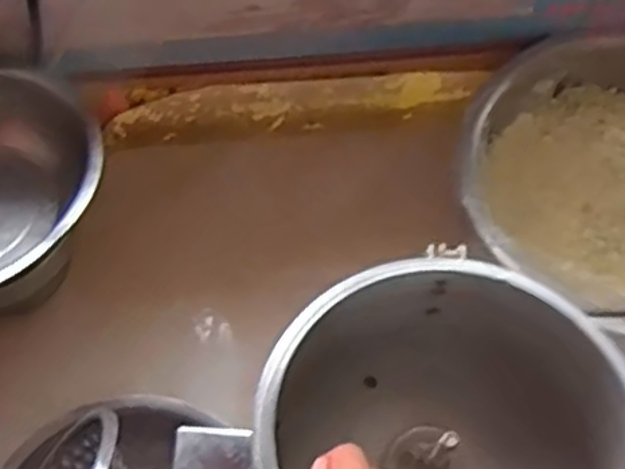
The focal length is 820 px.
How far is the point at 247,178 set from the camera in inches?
45.81

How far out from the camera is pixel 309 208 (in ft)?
3.702

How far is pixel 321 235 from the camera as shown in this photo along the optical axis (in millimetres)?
1111

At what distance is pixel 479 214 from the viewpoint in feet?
3.033

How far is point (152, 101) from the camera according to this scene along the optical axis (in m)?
1.102

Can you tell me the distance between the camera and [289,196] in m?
1.144

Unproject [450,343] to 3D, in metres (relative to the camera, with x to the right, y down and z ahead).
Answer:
(0.105, 0.086, 0.647)

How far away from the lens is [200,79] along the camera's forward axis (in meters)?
1.086

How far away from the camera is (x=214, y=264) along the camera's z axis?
3.641 feet

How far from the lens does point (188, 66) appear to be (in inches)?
41.76

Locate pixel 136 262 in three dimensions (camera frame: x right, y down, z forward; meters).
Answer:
(-0.243, 0.039, 1.092)
